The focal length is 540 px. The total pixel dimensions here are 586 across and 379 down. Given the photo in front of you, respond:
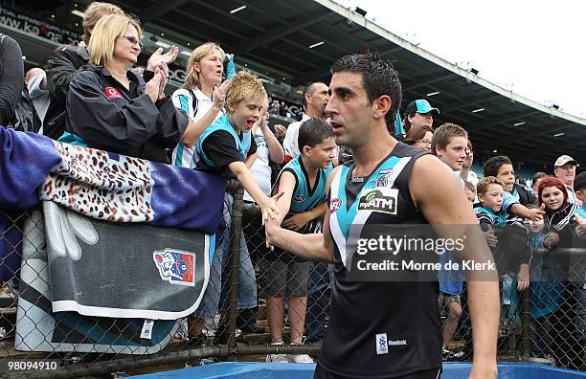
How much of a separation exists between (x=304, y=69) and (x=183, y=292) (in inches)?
1018

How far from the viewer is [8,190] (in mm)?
2799

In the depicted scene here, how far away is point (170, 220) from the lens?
3535 millimetres

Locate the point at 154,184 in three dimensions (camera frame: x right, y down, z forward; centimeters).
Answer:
(-90, -3, 346)

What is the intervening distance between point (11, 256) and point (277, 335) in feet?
6.69

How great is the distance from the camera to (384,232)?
2.10 m

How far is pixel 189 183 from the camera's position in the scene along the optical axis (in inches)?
145

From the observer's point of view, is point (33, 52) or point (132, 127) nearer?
point (132, 127)

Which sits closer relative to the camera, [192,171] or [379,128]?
[379,128]

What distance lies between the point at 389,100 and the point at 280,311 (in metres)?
2.40

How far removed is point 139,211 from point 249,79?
1.47 meters

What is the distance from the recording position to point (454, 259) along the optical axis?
249 cm

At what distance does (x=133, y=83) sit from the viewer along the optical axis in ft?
12.3

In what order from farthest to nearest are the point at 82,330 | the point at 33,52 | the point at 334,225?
the point at 33,52
the point at 82,330
the point at 334,225

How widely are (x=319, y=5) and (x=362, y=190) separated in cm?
2098

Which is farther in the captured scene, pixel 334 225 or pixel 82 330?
pixel 82 330

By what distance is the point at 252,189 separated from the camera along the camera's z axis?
361cm

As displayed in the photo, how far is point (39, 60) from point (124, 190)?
19320 millimetres

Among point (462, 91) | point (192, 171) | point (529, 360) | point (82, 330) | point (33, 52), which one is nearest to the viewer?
point (82, 330)

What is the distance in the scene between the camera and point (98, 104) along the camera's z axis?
10.5ft

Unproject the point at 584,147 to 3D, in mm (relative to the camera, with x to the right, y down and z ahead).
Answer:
(21679, -3097, 39781)

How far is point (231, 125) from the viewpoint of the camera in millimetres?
4105

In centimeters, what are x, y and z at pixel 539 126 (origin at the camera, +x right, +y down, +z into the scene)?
(1649, -419, 3578)
